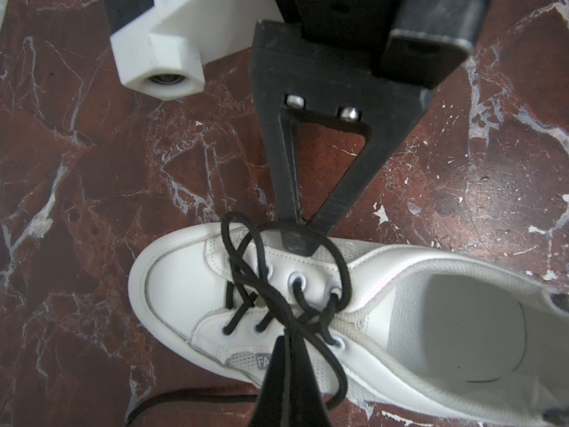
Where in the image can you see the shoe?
(431, 314)

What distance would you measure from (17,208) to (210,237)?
219 millimetres

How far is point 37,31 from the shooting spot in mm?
253

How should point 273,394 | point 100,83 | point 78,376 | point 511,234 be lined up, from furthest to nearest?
point 100,83
point 78,376
point 511,234
point 273,394

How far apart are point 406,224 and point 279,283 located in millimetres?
108

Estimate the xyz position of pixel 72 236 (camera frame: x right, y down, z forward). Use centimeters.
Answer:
(-18.5, 1.9, 21.5)

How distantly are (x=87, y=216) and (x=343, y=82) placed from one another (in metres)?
0.238

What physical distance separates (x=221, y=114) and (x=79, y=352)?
0.215 m

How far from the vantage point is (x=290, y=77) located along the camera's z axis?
8.7cm

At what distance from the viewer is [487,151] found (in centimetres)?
16.7

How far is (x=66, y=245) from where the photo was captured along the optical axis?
21.4cm

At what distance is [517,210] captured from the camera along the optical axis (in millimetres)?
159

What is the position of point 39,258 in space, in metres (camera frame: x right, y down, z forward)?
(-0.215, 0.037, 0.217)

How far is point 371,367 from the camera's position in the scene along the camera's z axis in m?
0.099

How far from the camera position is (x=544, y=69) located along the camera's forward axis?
0.168 m

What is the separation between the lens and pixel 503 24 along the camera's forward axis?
177mm

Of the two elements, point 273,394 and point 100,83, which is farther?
point 100,83

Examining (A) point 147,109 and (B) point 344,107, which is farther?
(A) point 147,109
